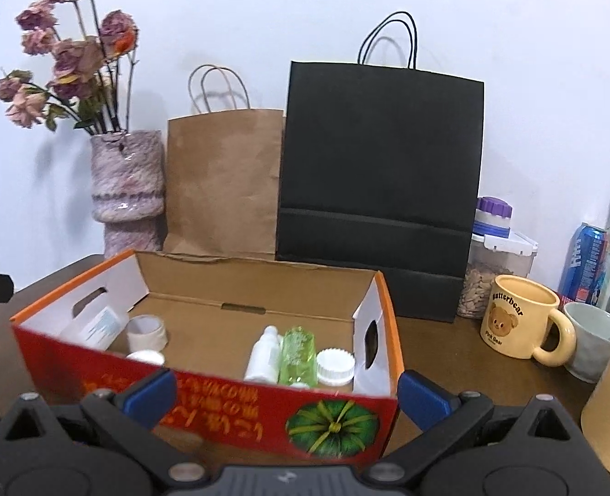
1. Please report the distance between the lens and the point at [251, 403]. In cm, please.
about 19.4cm
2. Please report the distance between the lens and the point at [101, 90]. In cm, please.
about 43.8cm
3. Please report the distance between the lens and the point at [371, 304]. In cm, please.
about 36.1cm
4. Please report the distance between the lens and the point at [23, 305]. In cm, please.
about 38.6cm
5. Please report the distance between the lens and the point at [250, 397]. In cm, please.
about 19.3cm
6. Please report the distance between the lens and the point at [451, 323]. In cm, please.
about 43.2cm
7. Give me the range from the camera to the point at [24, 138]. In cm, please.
about 63.0cm
